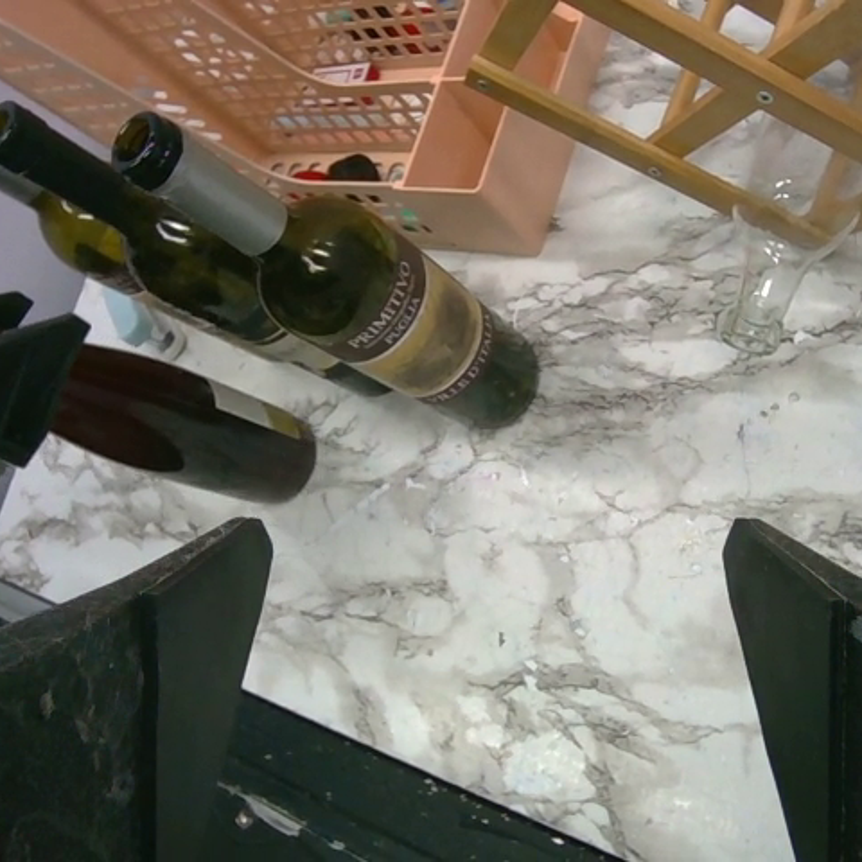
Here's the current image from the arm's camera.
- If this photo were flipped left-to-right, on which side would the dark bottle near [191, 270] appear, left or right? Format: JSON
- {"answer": "right"}
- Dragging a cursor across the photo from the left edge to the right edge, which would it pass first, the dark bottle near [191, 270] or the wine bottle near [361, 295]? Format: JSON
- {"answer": "the dark bottle"}
